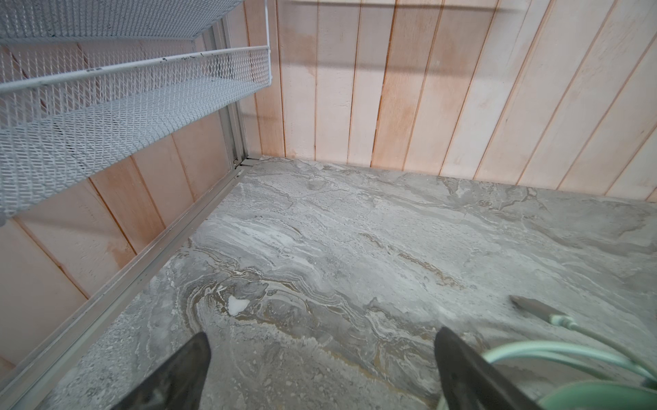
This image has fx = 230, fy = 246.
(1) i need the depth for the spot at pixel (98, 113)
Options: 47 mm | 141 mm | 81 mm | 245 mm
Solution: 141 mm
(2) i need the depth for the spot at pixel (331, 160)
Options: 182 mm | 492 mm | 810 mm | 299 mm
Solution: 492 mm
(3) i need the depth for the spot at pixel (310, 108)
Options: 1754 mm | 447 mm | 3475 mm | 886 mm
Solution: 447 mm
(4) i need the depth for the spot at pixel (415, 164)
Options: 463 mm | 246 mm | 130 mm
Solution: 463 mm
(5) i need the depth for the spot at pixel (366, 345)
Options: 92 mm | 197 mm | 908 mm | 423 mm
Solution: 197 mm
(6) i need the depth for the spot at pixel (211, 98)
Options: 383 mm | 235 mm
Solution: 235 mm
